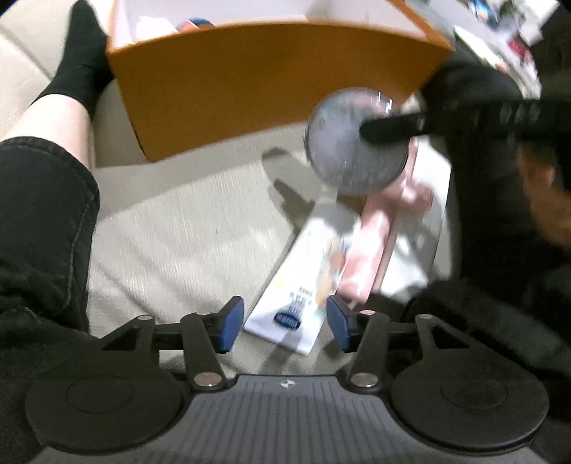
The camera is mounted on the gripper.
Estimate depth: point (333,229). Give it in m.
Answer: around 0.200 m
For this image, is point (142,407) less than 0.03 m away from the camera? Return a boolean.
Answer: false
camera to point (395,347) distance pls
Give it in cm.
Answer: around 8.9 cm
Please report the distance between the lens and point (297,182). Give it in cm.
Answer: around 21.6 cm
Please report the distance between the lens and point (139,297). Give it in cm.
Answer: around 16.7 cm
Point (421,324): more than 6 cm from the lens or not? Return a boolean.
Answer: true
